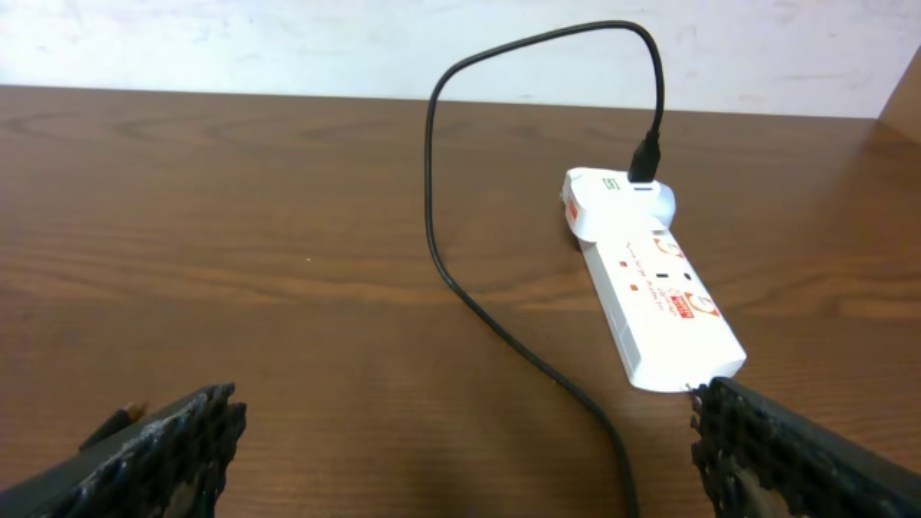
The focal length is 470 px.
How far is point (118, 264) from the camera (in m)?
0.322
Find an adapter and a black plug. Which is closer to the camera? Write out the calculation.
Adapter: pixel (679, 347), depth ≈ 23.8 cm
Black plug: pixel (643, 164), depth ≈ 30.7 cm
Compare the depths: 23.8 < 30.7
Answer: adapter
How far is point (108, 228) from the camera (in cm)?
35.5
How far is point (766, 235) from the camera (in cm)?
37.4
